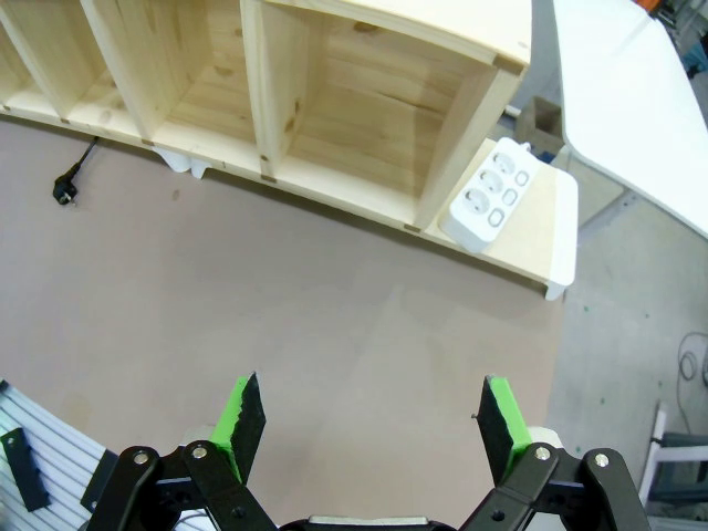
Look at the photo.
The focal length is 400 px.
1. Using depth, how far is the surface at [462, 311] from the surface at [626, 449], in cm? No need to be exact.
Roughly 155 cm.
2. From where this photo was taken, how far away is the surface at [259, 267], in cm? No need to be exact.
Around 51 cm.
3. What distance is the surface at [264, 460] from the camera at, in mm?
I'd estimate 435 mm.
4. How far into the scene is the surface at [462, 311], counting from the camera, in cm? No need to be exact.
Maybe 53 cm.
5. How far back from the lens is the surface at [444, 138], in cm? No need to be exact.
46 cm from the camera.
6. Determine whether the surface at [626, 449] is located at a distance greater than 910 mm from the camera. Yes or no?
yes
